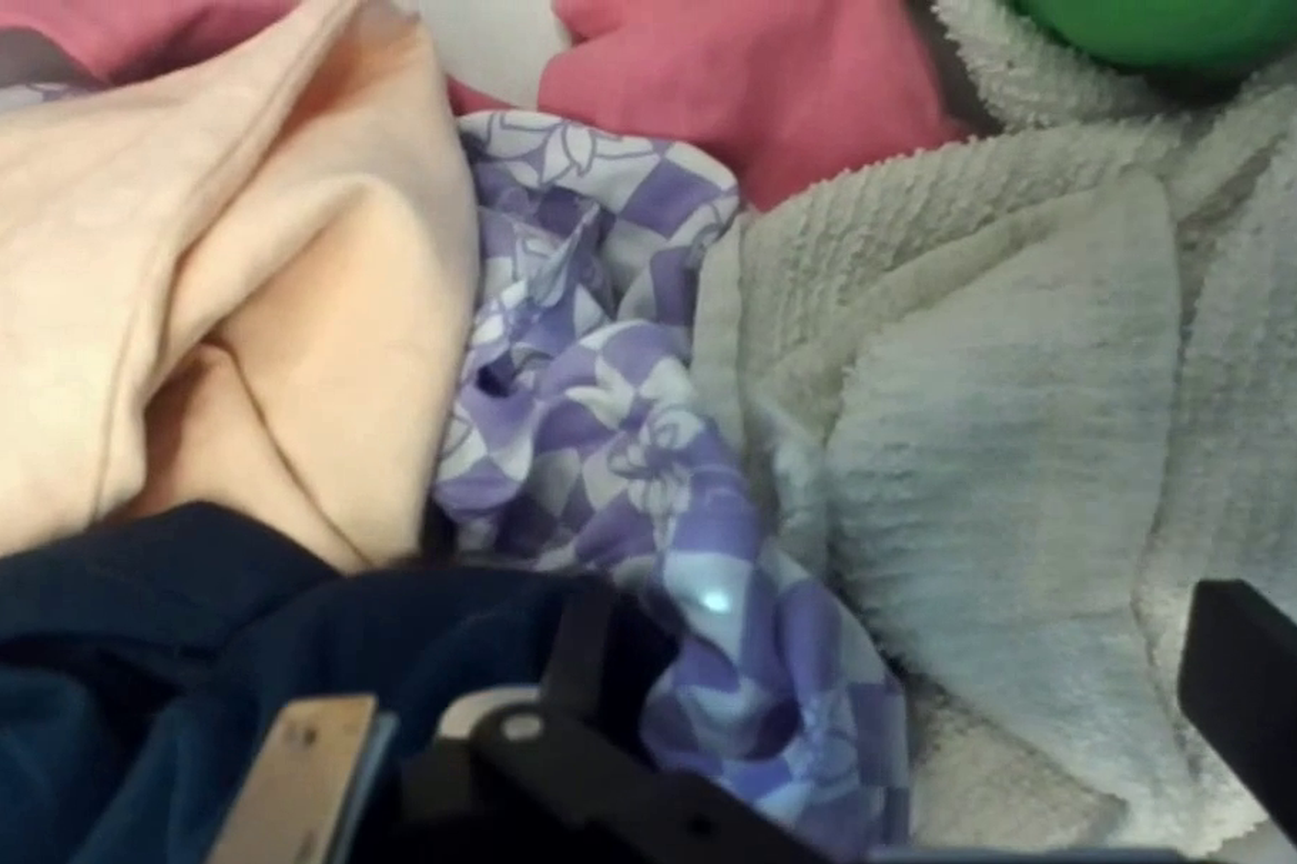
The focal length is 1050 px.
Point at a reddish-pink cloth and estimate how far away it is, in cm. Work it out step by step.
Location: (787, 83)
Edges: (539, 104), (942, 104)
Apparent span = 942 - 539 = 403 px
Real span ≈ 8.2 cm
Distance = focal length × real span / apparent span = 1050 × 8.2 / 403 = 21.4 cm
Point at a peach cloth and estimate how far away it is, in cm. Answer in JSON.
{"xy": [141, 283], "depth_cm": 16.2}
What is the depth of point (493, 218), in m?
0.20
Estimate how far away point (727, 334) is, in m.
0.20
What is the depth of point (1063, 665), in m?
0.18
